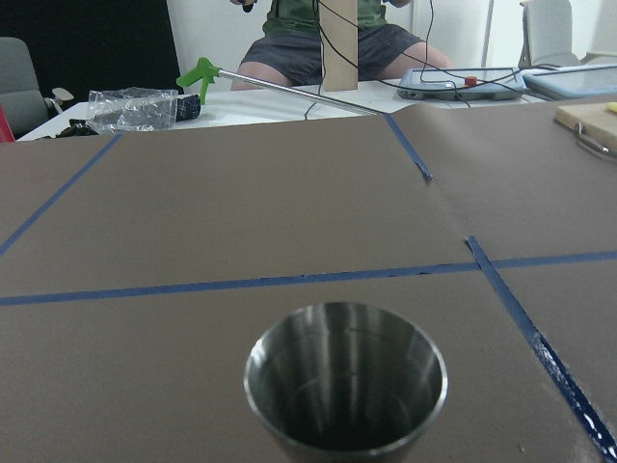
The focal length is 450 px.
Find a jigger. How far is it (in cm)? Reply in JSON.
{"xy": [345, 381], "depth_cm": 14.9}
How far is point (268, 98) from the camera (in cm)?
121.6
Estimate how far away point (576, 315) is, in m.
0.279
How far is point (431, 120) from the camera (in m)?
0.635
